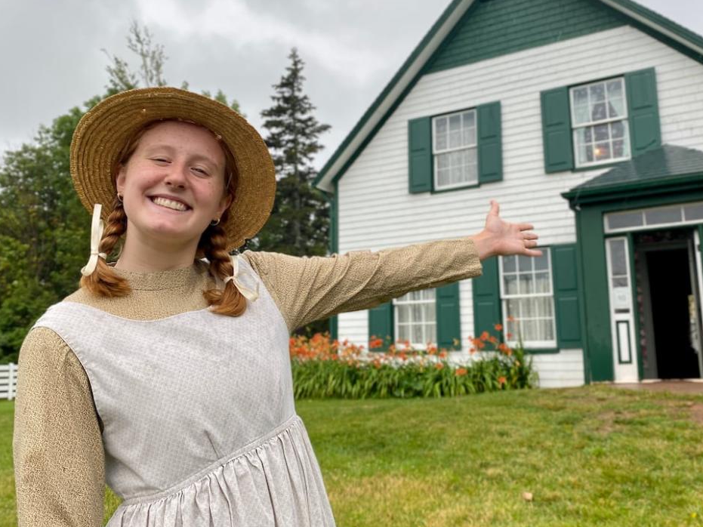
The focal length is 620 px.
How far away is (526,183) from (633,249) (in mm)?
2233

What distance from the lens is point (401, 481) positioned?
4.77 meters

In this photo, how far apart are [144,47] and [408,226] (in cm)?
693

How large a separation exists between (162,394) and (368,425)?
6071 mm

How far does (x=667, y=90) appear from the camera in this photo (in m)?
9.96

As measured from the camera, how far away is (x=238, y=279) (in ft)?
5.36

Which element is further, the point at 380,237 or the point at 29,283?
the point at 29,283

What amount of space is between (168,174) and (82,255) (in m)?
24.3

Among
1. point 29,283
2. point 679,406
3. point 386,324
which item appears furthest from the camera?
point 29,283

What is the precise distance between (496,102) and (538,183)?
1.79m

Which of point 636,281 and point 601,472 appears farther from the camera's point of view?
point 636,281

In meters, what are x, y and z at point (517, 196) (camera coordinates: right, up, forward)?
(2.99, 1.21, 11.16)

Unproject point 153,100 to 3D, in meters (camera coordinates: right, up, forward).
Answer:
(-0.50, 0.42, 1.57)

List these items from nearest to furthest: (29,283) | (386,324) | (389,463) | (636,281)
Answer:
(389,463), (636,281), (386,324), (29,283)

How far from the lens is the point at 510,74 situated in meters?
11.5

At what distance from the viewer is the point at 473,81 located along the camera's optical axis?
39.1 ft

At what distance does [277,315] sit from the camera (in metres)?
1.66

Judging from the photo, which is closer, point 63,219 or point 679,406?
point 679,406

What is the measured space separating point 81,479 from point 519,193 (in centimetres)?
1066

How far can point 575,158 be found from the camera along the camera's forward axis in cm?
1066

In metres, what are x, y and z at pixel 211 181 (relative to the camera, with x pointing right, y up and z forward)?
(-0.36, 0.21, 1.60)

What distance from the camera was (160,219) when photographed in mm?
1486

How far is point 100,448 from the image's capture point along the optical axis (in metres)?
1.31
